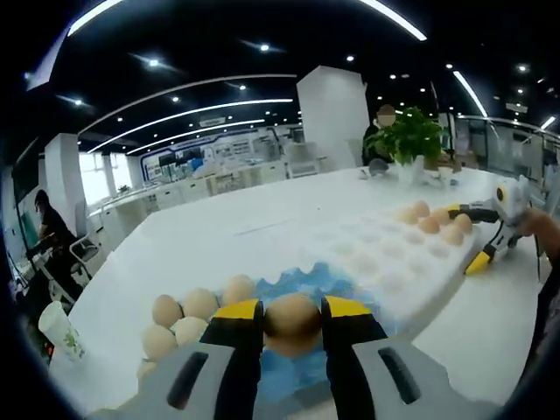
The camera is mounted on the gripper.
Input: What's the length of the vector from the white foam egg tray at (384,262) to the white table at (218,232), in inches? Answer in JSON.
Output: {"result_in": 15.9}
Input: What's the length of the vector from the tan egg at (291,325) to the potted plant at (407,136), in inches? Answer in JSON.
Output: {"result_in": 30.0}
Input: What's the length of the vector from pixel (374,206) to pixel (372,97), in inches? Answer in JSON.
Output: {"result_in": 172.5}
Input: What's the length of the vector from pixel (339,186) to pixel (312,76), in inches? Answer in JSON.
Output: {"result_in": 132.1}
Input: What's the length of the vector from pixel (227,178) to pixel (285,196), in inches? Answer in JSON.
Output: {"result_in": 90.3}
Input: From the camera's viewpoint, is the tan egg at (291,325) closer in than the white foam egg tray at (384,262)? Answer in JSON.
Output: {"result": true}
